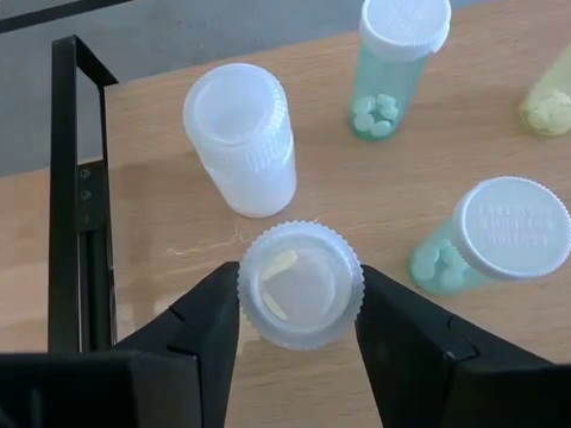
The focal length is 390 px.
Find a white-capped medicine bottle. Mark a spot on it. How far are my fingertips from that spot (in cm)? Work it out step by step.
Where the fingertips would meet: at (300, 285), depth ≈ 11.0 cm
White-capped medicine bottle: at (301, 285), depth ≈ 9.5 cm
Forward = object depth − fingertip depth = 9.5 − 11.0 = -1.5 cm
Right of the fingertips ≈ -0.1 cm
Down from the fingertips ≈ -0.2 cm
Straight-line distance = √(forward² + right² + down²) = √((-1.5)² + (-0.1)² + (-0.2)²) = 1.5 cm
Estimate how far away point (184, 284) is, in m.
0.162
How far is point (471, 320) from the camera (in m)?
0.144
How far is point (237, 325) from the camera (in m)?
0.085
